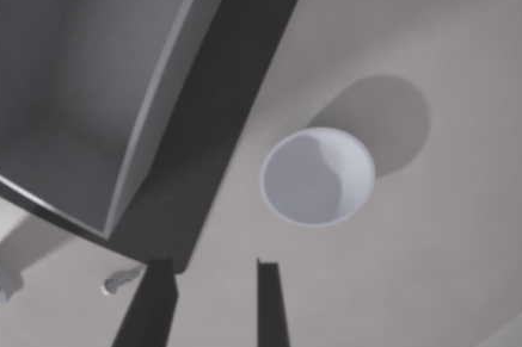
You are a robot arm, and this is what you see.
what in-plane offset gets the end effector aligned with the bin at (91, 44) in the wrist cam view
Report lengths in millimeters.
109 millimeters left; 59 millimeters up
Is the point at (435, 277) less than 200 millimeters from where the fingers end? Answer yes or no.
No
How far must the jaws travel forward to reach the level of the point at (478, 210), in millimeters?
157 millimeters
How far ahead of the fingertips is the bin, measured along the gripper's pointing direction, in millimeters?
158 millimeters
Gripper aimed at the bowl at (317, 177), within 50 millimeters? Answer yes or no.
No
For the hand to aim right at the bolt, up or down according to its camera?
Down
